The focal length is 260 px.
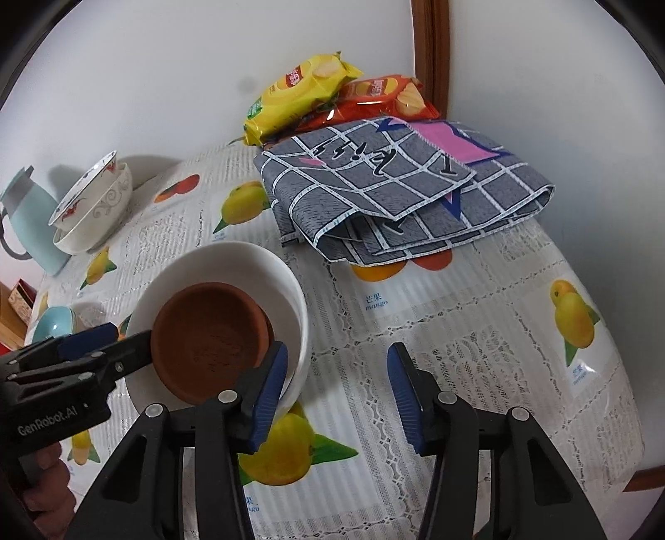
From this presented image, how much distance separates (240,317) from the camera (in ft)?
0.448

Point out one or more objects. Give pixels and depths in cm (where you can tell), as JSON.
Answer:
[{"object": "white bowl", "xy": [249, 262], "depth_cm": 14.9}, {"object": "pale blue jug", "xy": [29, 224]}]

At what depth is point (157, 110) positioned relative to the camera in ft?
0.966

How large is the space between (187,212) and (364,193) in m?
0.226

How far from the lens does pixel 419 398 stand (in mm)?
77

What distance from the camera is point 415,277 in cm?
18.8

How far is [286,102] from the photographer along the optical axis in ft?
0.895

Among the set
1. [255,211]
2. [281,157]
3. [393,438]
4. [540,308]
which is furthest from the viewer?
[255,211]

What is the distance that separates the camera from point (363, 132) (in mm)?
235

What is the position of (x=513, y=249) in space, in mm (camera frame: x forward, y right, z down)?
(189, 158, -30)

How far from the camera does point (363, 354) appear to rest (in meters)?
0.163

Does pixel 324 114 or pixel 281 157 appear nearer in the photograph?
pixel 281 157

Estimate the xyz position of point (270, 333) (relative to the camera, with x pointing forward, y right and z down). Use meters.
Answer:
(0.135, -0.037, 0.028)

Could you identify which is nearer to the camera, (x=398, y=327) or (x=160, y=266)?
(x=398, y=327)

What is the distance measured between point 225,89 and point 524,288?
51.6 centimetres

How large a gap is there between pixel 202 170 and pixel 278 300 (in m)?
0.327

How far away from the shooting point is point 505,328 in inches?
6.02

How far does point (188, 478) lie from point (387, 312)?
191 mm
